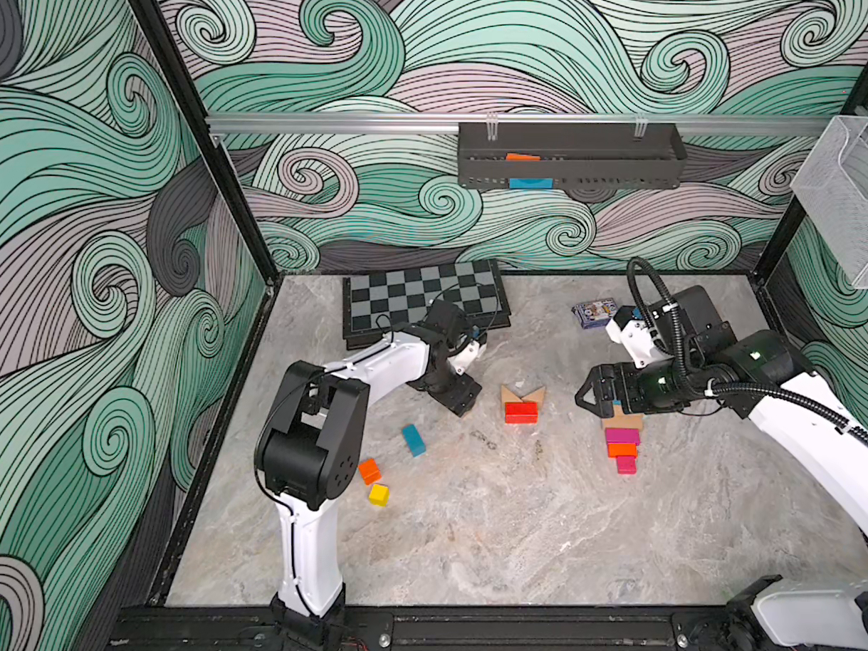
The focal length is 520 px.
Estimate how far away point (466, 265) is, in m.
1.21
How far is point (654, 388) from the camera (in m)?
0.63
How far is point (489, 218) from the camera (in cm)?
116.5
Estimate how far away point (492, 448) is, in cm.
95.0
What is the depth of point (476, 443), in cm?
95.7
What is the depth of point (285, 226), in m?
1.17
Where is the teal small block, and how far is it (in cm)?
(416, 444), 94.0 cm
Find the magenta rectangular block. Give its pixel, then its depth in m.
(620, 434), 0.957 m
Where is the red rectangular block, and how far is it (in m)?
(515, 412), 0.983 m
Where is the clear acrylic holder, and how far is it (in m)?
(867, 201), 0.795 m
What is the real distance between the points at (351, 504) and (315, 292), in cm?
52.5
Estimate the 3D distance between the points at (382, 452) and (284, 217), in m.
0.58
